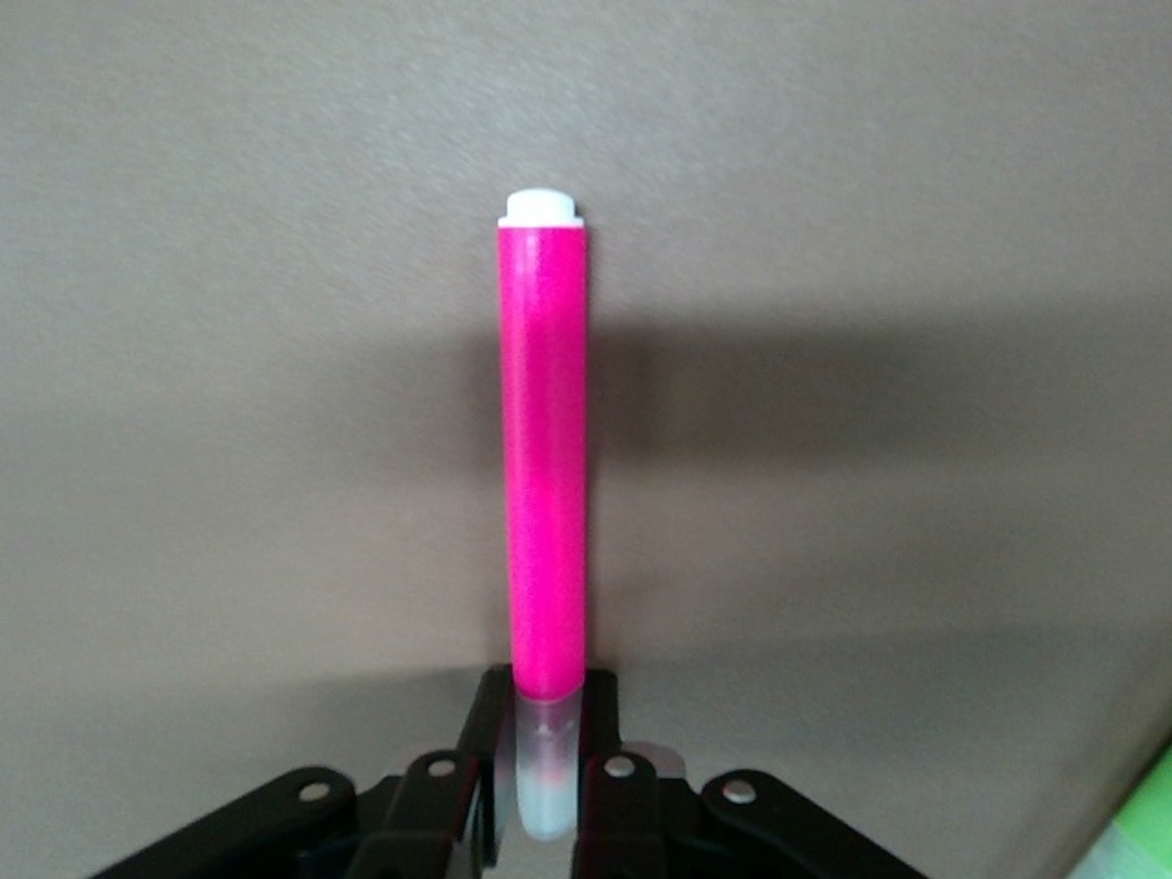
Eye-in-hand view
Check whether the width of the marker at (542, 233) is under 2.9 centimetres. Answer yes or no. Yes.
